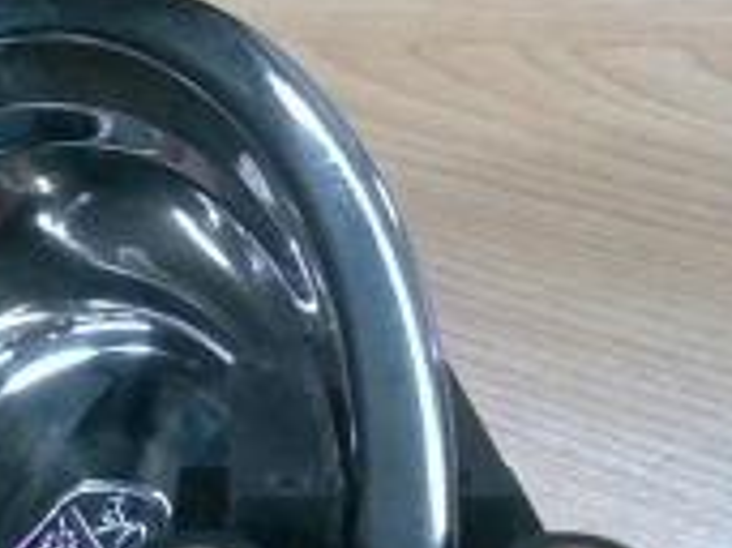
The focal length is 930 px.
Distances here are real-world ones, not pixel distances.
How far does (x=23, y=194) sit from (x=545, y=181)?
100 mm

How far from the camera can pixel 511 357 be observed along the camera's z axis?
16.7 cm

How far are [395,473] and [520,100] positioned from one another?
5.61 inches

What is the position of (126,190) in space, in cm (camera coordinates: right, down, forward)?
(-3.2, -1.1, 12.3)

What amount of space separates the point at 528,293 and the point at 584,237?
0.014 m

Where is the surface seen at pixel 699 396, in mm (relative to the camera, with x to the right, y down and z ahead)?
(51, 19, 150)

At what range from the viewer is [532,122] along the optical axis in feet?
0.644

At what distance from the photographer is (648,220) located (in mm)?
172

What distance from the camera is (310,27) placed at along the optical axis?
246 millimetres

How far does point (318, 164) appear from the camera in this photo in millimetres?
83

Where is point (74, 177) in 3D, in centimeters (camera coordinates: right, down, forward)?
(-4.0, -1.3, 12.6)

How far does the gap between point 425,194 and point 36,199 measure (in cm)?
8.9

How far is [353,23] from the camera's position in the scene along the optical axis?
0.239 metres

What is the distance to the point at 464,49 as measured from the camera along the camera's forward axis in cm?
21.7

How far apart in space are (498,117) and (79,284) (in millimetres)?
101

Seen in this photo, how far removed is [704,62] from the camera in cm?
18.7

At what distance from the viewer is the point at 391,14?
234mm

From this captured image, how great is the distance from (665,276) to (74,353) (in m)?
0.098
